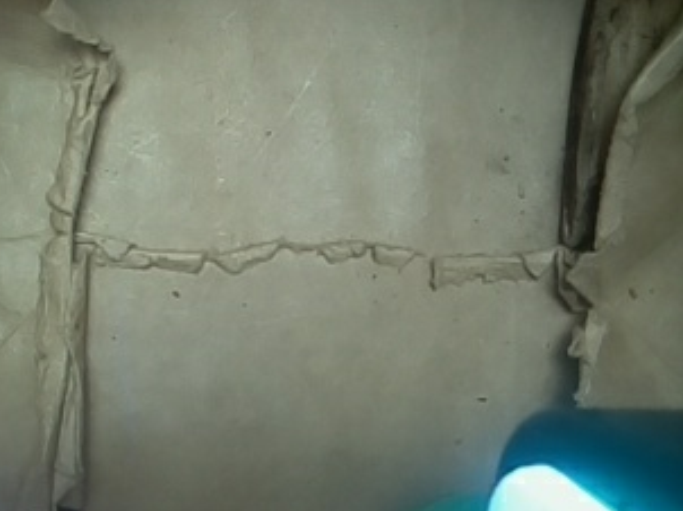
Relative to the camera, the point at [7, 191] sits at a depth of 14.5 centimeters.
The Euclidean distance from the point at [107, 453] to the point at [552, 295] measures 10.2 centimeters.
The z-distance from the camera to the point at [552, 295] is 17.5 centimeters.
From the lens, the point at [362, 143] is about 16.5 centimeters away.
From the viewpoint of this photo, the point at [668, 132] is 16.8 centimeters away.
